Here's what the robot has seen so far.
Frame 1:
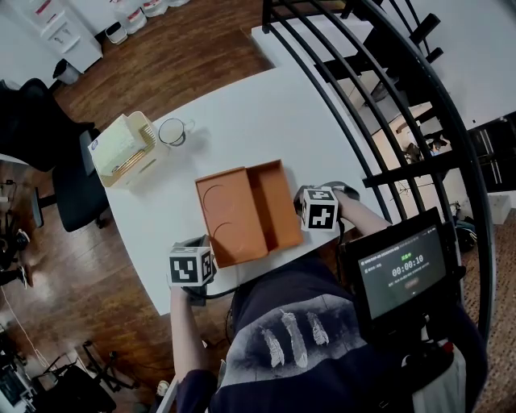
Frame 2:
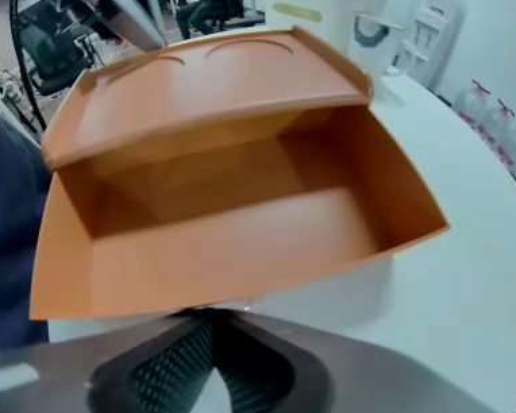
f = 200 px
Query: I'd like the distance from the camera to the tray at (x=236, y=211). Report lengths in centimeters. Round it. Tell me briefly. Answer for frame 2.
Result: The camera sees the tray at (x=236, y=211) at a depth of 15 cm.
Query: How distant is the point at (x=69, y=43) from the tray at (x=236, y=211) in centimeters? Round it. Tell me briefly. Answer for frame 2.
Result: From the tray at (x=236, y=211) to the point at (x=69, y=43) it is 244 cm.
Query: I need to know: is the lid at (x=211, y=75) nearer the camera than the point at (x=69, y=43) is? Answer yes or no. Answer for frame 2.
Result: Yes
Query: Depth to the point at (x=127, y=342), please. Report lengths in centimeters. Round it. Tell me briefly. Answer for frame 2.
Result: The point at (x=127, y=342) appears at a camera distance of 6 cm.
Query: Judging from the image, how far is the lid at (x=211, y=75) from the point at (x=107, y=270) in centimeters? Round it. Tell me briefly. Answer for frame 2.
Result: The real-world distance between the lid at (x=211, y=75) and the point at (x=107, y=270) is approximately 18 cm.
